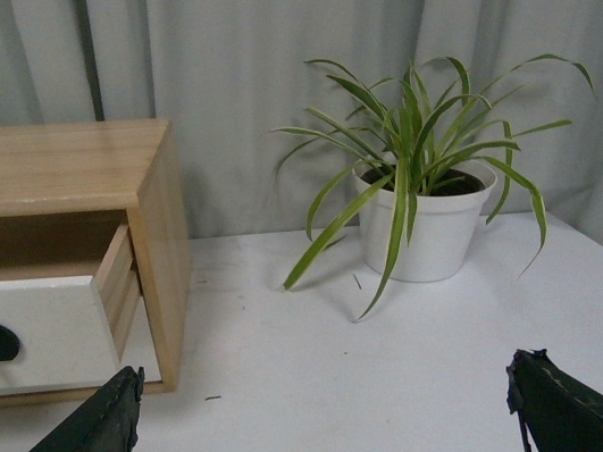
<question>How far off are the gripper fingertips from the drawer at 8,331? Answer in inches. Number only.</question>
<answer>9.2</answer>
